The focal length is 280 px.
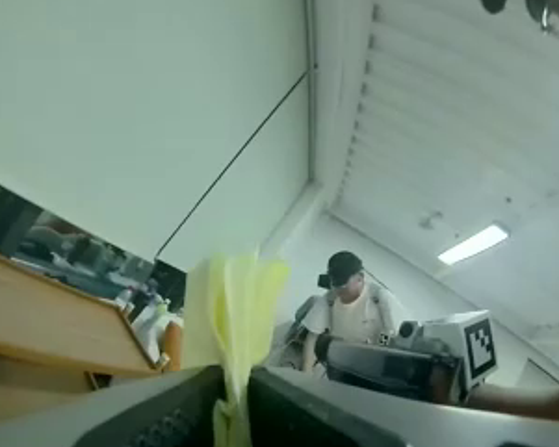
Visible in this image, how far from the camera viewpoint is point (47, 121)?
2.143ft

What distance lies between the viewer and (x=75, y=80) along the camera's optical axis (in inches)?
26.50

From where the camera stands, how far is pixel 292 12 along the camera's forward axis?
4.812ft

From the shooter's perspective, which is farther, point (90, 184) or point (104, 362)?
point (90, 184)

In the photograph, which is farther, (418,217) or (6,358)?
(418,217)

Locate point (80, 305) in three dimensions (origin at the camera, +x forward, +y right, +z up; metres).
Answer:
(0.597, -0.510, -0.214)

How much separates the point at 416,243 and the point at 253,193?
275.7cm

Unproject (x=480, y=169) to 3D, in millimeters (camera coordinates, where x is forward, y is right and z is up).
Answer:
(2260, 1767, 473)

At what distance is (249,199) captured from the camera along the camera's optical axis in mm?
2339

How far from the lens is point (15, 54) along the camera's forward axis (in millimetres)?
476

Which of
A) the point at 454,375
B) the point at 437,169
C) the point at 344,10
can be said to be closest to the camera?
the point at 454,375

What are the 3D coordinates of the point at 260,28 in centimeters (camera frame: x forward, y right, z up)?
(132.1, -6.7, 102.9)

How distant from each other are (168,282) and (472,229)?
10.633 feet

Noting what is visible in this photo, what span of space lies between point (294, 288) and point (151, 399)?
4.027m

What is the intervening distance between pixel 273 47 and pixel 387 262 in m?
3.556

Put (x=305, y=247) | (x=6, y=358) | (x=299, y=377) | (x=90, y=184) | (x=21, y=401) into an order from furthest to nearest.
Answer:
(x=305, y=247), (x=90, y=184), (x=6, y=358), (x=21, y=401), (x=299, y=377)

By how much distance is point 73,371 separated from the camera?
628mm

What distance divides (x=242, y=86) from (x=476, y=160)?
2.043m

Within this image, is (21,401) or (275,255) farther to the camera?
(275,255)

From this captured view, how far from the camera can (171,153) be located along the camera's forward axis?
1250mm

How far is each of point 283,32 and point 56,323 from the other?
178.7cm

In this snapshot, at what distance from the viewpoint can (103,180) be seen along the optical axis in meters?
0.965

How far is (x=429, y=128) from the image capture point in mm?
2286
